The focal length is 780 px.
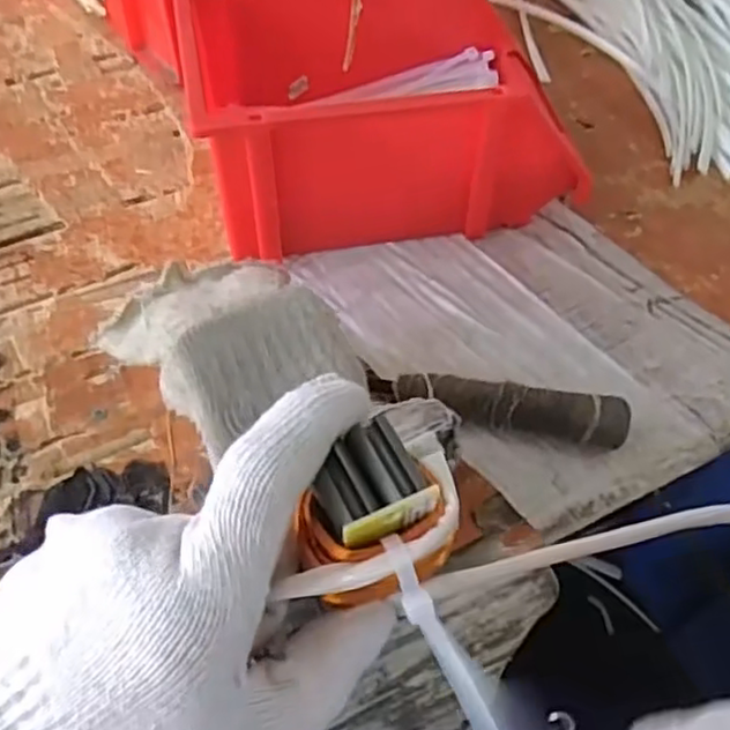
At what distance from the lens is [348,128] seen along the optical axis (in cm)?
44.8

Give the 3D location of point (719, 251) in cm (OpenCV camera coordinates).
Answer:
(24.8, -8.0, 54.6)

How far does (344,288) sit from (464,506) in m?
0.168

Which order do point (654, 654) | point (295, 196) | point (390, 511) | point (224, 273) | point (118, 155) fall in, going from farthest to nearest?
point (654, 654) > point (118, 155) > point (295, 196) > point (224, 273) > point (390, 511)

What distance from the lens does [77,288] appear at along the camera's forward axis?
1.670 ft

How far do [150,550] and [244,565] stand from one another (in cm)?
2.6

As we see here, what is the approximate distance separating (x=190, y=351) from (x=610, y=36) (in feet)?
1.743

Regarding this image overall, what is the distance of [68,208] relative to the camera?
1.810ft

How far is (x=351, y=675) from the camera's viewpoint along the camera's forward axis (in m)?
0.234

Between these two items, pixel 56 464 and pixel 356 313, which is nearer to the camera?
pixel 56 464

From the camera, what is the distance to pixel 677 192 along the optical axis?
581 millimetres

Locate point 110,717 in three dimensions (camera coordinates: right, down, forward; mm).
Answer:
(-65, 91, 197)

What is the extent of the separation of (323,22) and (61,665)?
48.3 cm

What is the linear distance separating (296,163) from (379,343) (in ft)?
0.385

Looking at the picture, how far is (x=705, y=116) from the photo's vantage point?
1.994ft

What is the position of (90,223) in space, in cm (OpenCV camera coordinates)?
(-18.9, -9.7, 54.4)

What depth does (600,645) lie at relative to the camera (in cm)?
117.4

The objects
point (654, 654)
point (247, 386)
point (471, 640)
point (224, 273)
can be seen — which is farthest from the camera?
point (654, 654)

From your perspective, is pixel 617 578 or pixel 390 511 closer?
pixel 390 511

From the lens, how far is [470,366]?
1.562ft

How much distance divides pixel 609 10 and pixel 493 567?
1.933ft

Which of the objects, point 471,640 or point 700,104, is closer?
point 471,640

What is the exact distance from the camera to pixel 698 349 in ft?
1.617
